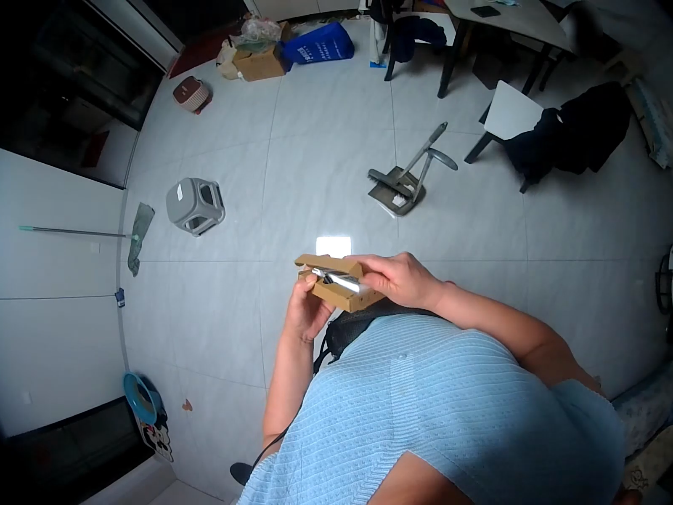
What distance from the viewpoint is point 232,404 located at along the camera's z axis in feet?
4.915

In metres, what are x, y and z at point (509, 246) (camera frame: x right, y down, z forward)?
(0.992, -0.042, 1.246)

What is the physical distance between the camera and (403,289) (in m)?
0.334

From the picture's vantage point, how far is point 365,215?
4.659 feet

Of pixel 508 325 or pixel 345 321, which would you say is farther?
pixel 345 321

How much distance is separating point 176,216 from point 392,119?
4.828ft

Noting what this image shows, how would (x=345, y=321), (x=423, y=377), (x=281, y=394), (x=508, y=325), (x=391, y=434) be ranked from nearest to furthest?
(x=391, y=434) → (x=423, y=377) → (x=508, y=325) → (x=281, y=394) → (x=345, y=321)

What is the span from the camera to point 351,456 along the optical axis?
185mm

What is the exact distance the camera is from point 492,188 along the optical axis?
130.5cm

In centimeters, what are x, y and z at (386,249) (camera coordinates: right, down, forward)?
(27.1, -1.5, 140.0)

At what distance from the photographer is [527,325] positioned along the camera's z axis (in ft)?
0.947

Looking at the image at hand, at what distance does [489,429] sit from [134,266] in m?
2.497

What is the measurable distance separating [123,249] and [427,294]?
2.638m

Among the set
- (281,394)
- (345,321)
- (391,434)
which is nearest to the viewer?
(391,434)

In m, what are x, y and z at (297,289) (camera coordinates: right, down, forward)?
(-0.058, 0.053, 0.373)

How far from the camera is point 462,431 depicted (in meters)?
0.165

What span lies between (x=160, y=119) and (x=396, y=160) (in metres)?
2.165

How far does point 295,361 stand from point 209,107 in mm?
2169

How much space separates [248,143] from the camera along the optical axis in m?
1.590

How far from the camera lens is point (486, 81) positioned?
1368mm

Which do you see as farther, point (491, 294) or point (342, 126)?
point (342, 126)

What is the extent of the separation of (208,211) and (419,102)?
4.934 feet
